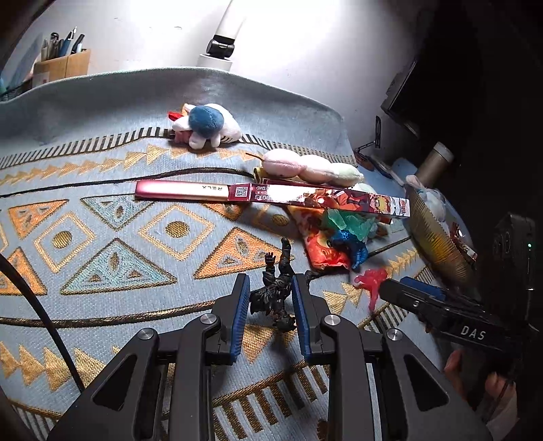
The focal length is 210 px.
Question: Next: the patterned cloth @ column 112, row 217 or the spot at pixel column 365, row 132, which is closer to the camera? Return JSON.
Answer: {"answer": "patterned cloth @ column 112, row 217"}

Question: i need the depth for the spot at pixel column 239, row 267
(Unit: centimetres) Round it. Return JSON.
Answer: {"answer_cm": 15}

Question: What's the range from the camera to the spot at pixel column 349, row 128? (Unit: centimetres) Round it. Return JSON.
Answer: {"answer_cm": 47}

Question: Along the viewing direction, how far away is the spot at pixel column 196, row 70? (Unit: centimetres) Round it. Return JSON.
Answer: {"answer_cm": 18}

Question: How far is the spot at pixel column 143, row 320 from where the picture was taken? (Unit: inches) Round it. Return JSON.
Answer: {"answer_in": 4}

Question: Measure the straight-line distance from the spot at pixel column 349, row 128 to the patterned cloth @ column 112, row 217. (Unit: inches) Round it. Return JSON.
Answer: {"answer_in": 21}

